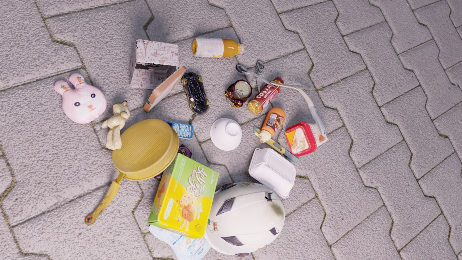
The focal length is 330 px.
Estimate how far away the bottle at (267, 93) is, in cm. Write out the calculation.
Edge pixels: (281, 78), (251, 111)
Actual size across the line of sight ~ 16.8 cm
Size in pixels = sqrt((281 - 251)**2 + (111 - 78)**2) = 45 px
Depth = focal length * actual size / size in pixels = 330 * 16.8 / 45 = 123.2 cm
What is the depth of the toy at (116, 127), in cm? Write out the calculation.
Edge pixels: (125, 100), (111, 150)
Actual size across the line of sight ~ 15.1 cm
Size in pixels = sqrt((125 - 111)**2 + (150 - 100)**2) = 52 px
Depth = focal length * actual size / size in pixels = 330 * 15.1 / 52 = 95.8 cm
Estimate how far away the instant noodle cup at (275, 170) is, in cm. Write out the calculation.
Edge pixels: (252, 155), (293, 185)
Actual size across the line of sight ~ 17.5 cm
Size in pixels = sqrt((293 - 252)**2 + (185 - 155)**2) = 51 px
Depth = focal length * actual size / size in pixels = 330 * 17.5 / 51 = 113.2 cm
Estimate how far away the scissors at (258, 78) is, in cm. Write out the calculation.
Edge pixels: (235, 65), (273, 85)
Actual size across the line of sight ~ 15.7 cm
Size in pixels = sqrt((273 - 235)**2 + (85 - 65)**2) = 43 px
Depth = focal length * actual size / size in pixels = 330 * 15.7 / 43 = 120.5 cm
